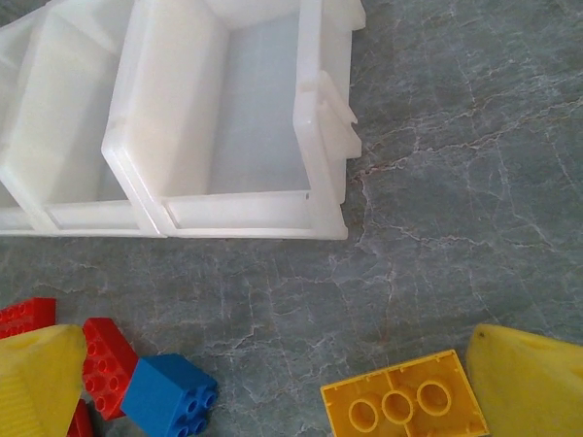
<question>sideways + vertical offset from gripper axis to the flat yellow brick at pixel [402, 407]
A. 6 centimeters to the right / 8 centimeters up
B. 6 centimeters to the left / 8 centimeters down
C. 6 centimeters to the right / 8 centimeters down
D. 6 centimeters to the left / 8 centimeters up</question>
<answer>C.</answer>
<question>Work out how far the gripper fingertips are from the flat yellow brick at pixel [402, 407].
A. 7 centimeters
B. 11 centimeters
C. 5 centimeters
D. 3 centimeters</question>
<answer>B.</answer>
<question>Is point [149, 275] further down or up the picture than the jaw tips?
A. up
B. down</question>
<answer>A.</answer>
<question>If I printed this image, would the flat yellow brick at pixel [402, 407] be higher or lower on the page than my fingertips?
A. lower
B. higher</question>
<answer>A.</answer>
